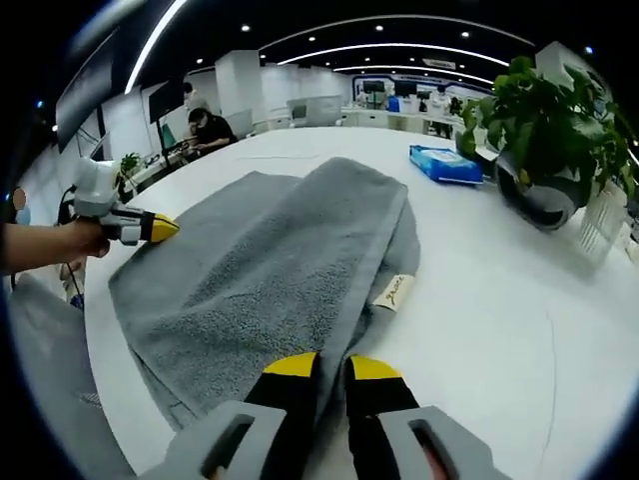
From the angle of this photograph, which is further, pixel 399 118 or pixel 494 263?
pixel 399 118

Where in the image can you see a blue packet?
[446,163]

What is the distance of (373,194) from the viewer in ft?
0.75

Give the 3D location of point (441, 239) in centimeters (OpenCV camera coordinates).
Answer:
(12.0, -1.8, 20.2)

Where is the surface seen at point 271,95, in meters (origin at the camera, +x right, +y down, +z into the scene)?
(-1.396, -3.895, 3.875)

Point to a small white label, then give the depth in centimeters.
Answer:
(392, 291), 13.7 centimeters

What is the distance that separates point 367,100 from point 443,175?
236.11 inches

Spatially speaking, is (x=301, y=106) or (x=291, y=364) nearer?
(x=291, y=364)

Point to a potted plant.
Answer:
(544, 130)

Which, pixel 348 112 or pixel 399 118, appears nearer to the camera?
pixel 348 112

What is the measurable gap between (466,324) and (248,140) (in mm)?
1210

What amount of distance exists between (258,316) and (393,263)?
10.6 centimetres

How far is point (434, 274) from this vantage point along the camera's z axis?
6.55 inches

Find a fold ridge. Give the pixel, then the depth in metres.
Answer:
(374, 215), 0.203 metres

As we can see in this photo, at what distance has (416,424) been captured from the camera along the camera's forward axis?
0.05 metres

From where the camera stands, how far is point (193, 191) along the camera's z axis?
16.20 inches

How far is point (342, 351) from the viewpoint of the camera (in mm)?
107

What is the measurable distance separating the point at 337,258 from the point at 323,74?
6.83 m

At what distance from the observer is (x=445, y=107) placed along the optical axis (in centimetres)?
217.9

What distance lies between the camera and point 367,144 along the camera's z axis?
57.2 cm

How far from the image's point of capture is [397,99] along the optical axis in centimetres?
229.6
